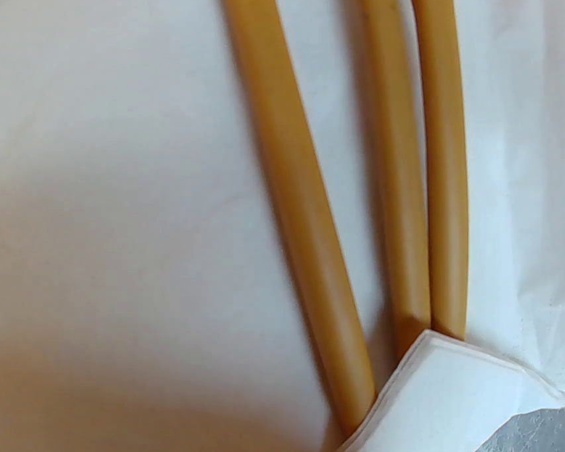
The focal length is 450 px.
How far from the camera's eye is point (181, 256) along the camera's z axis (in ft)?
0.196

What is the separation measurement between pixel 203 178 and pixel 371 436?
59 mm

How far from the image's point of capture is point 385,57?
0.066m

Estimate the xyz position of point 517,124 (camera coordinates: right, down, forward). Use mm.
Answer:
(58, -27, 98)

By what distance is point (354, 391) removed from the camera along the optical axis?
7.4 centimetres

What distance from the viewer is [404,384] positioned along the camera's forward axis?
7.9cm

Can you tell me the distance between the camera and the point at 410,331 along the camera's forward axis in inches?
3.10

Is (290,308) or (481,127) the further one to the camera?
(481,127)

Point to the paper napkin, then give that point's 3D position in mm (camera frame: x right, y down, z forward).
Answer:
(70, 159), at (-27, -9, 50)

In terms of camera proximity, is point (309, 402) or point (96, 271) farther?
point (309, 402)

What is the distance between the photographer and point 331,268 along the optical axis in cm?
6.7

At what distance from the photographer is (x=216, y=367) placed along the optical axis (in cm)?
6.5

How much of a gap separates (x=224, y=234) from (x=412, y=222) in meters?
0.032

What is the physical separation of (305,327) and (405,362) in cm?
2.3

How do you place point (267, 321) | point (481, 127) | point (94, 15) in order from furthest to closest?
point (481, 127) > point (267, 321) > point (94, 15)

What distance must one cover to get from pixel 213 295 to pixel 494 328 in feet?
0.264

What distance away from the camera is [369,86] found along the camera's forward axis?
7.2 centimetres

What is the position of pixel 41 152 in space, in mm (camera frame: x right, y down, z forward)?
(-30, -10, 48)
